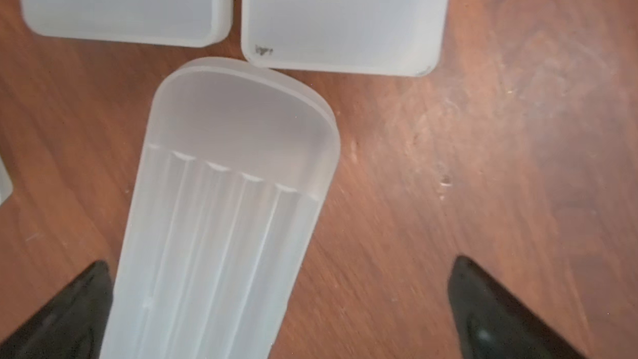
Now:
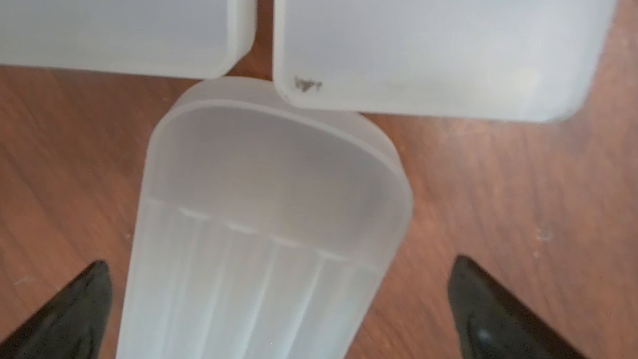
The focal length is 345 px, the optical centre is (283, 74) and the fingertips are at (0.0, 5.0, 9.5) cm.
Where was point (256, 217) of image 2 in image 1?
[230, 157]
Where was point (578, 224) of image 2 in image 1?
[469, 172]
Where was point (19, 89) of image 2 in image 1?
[50, 67]
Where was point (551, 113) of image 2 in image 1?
[417, 70]
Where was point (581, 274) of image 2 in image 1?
[477, 214]
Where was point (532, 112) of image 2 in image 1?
[407, 69]
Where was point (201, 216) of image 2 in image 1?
[189, 158]
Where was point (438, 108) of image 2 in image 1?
[346, 67]
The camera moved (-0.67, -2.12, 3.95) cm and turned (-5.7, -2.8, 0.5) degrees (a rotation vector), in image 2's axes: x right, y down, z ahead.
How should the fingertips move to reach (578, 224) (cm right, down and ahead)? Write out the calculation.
In image 1: (469, 172)
Lens distortion: small
With the camera's turn undone = (469, 172) rotated by (5.7, 2.8, -0.5) degrees = (487, 136)
Disparity in x = 487 - 578 = -91 px
Pixels from centre = 487 - 283 = 204 px
Depth = (focal length · move right - pixels from centre · move ahead) / disparity = (345 · (-0.67) - 204 · 3.95) / (-91) = (-231.15 - 805.8) / (-91) = -1036.95 / (-91) = 11.4 cm
Right of the camera ≈ 9.8 cm
Down from the camera ≈ 4.6 cm
Offset = (right, down, depth) - fingertips = (9.8, 4.6, 11.4) - (0.0, 5.0, 9.5) = (9.8, -0.4, 1.9) cm
Would the fingertips close on that exact spot? no
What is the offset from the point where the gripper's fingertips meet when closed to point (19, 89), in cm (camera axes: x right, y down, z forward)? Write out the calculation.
In image 1: (50, 67)
Lens distortion: small
With the camera's turn undone = (50, 67) rotated by (5.7, 2.8, -0.5) degrees = (72, 35)
Disparity in y = 35 - 89 = -54 px
Pixels from centre = 35 - 74 = -39 px
Depth = (focal length · move down - pixels from centre · move ahead) / disparity = (345 · (-2.12) - (-39) · 3.95) / (-54) = (-731.4 - (-154.05)) / (-54) = -577.35 / (-54) = 10.7 cm
Right of the camera = (x - centre x) · depth / focal length = (19 - 283) · 10.7 / 345 = -8.2 cm
Down from the camera = (y - centre y) · depth / focal length = (89 - 74) · 10.7 / 345 = 0.5 cm
Offset = (right, down, depth) - fingertips = (-8.2, 0.5, 10.7) - (0.0, 5.0, 9.5) = (-8.2, -4.5, 1.2) cm
Would the fingertips close on that exact spot? no
